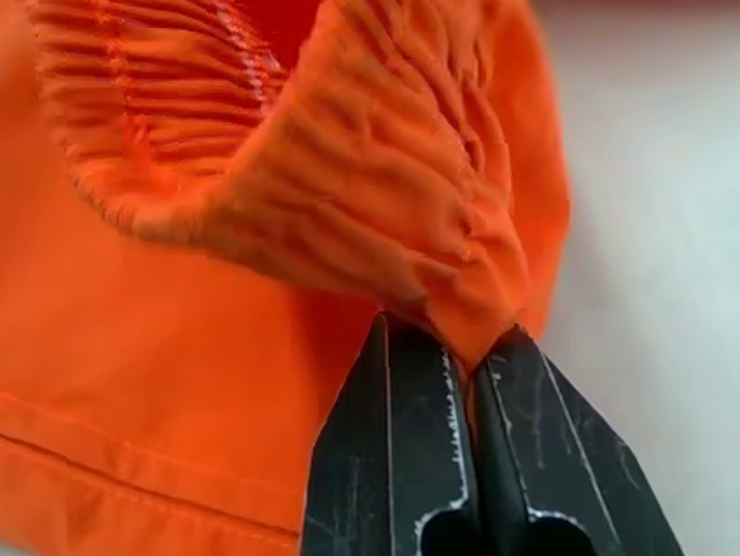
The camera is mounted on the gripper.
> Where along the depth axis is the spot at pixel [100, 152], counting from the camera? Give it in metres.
0.089 m
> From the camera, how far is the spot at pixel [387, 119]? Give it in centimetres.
6.7 cm
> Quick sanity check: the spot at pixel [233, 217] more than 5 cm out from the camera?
yes
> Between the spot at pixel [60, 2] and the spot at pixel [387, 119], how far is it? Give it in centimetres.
5.9 cm
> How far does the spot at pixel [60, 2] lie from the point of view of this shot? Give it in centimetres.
9.7 cm
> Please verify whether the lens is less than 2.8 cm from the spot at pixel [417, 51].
no
